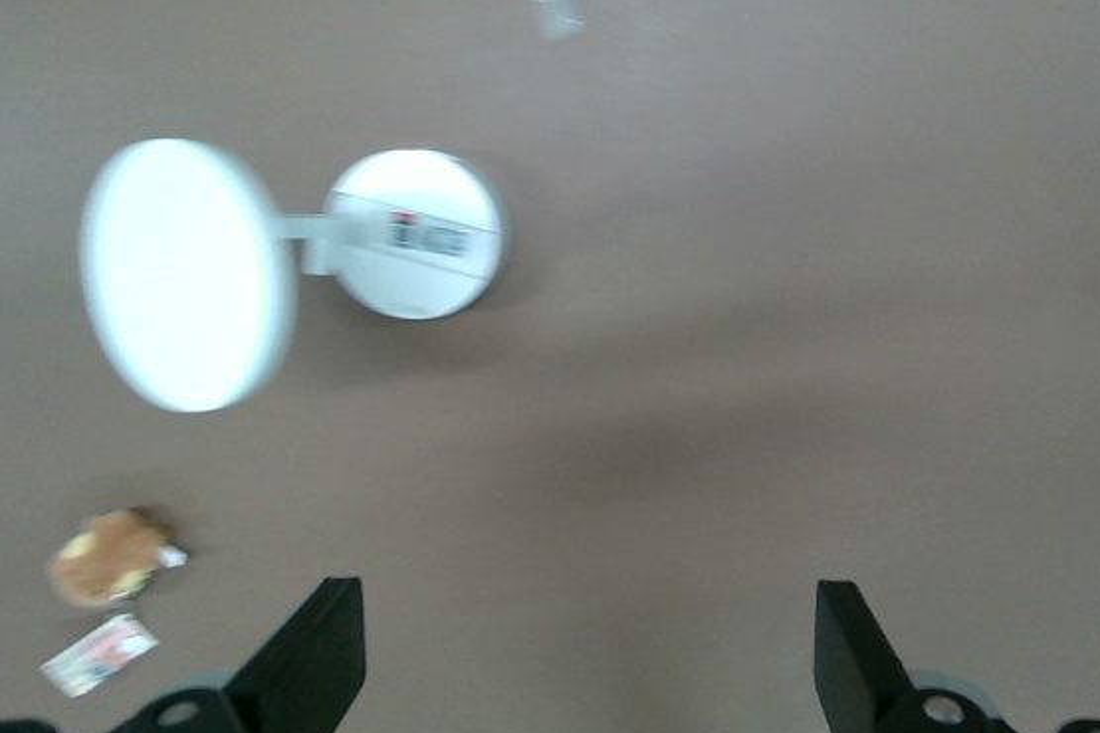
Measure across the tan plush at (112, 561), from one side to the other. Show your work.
Physical size ≈ 6.2 cm
Edge pixels: (79, 533), (143, 587)
Apparent size = √((143 - 79)² + (587 - 533)²) = 84 px
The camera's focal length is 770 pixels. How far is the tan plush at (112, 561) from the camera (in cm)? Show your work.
Depth = focal length × physical size / apparent size = 770 × 6.2 / 84 = 56.8 cm
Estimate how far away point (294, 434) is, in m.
0.595
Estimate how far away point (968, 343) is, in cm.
56.6
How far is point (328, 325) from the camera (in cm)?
57.5
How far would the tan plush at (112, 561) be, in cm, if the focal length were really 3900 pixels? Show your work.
Depth = focal length × physical size / apparent size = 3900 × 6.2 / 84 = 287.9 cm
